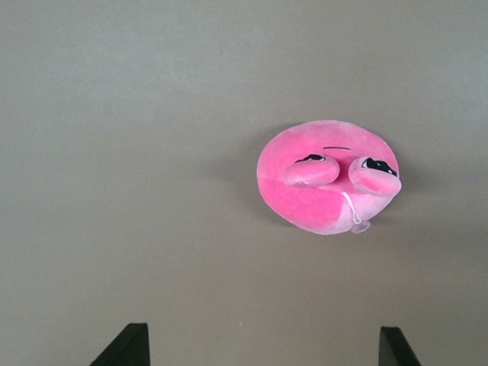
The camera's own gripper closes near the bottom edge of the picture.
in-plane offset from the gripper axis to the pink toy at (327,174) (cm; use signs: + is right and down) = (5.1, -7.1)
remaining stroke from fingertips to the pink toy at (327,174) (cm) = 25.9
